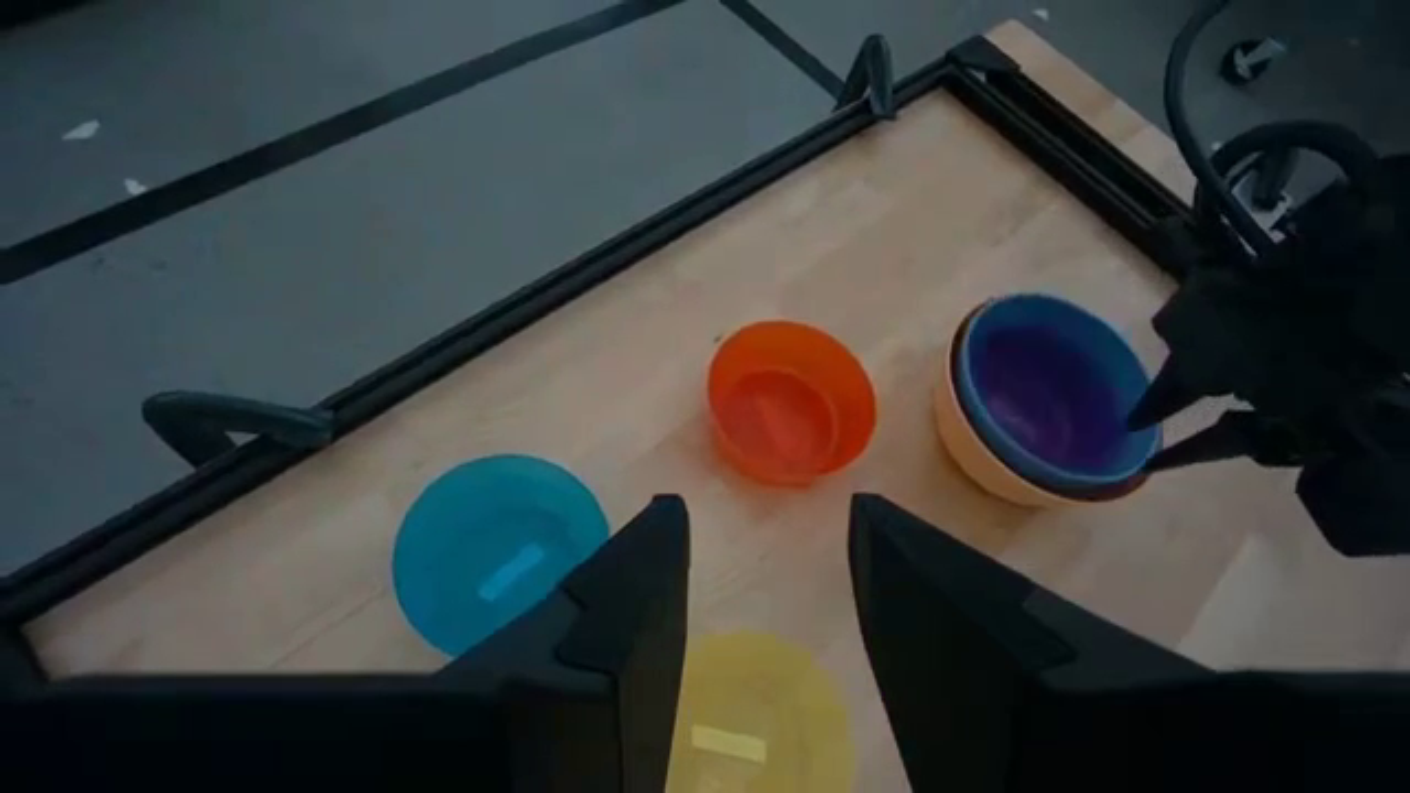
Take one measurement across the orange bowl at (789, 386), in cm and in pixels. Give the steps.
True size ≈ 11.6 cm
Edge pixels: (711, 410), (873, 393)
Size in pixels = √((873 - 711)² + (410 - 393)²) = 163 px
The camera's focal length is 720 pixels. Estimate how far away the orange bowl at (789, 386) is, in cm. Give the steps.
Depth = focal length · true size / size in pixels = 720 · 11.6 / 163 = 51.2 cm
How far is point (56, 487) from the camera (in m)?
1.059
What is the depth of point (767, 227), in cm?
61.7
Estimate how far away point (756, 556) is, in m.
0.477
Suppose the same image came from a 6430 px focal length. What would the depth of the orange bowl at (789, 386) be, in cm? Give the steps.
Depth = focal length · true size / size in pixels = 6430 · 11.6 / 163 = 457.6 cm
